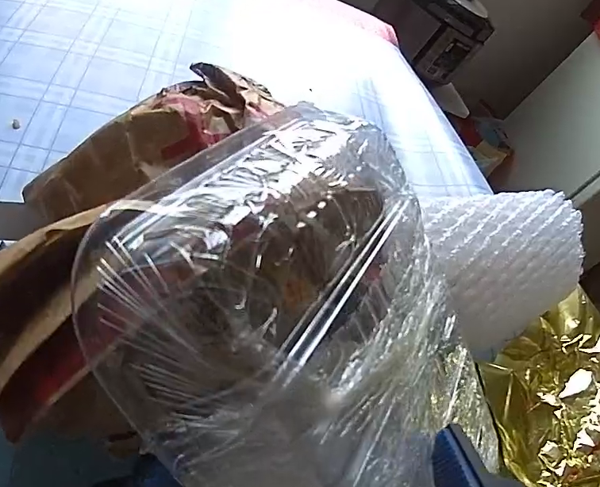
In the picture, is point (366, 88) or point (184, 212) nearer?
point (184, 212)

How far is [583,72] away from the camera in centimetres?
134.2

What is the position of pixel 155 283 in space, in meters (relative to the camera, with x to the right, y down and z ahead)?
(-0.023, 0.006, 0.076)

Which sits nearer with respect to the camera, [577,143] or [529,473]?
[529,473]

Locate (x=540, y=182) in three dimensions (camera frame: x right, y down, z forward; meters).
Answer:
(0.788, -0.222, 1.476)

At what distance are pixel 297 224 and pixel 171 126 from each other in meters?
0.05

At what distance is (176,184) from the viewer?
93 millimetres

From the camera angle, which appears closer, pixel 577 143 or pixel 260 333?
pixel 260 333

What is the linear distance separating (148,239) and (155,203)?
0.033ft

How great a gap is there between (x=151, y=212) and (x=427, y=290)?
8.0 centimetres

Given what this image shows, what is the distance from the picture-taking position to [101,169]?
125 mm

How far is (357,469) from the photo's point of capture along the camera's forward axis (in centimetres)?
9.1

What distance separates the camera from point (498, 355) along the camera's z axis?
22.8 cm

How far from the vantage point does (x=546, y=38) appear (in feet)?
4.88

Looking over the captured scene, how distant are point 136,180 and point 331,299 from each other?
6.2 centimetres

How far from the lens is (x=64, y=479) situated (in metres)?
0.12

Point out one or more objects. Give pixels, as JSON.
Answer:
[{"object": "clear plastic clamshell box", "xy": [263, 314]}]

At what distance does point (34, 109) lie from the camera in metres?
0.22
